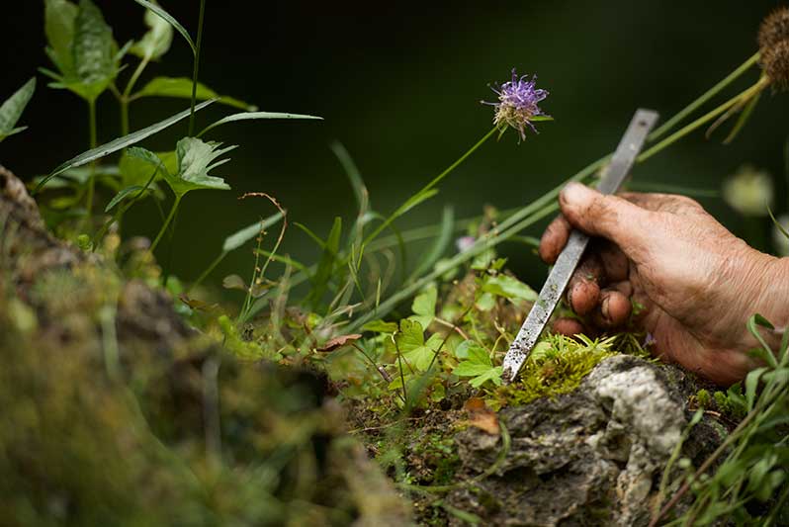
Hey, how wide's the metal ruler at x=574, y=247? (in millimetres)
about 11 millimetres

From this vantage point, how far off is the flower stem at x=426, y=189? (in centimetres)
about 68.2 centimetres

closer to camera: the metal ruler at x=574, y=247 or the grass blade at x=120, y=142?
the grass blade

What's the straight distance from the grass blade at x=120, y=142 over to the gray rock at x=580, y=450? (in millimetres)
about 286 millimetres

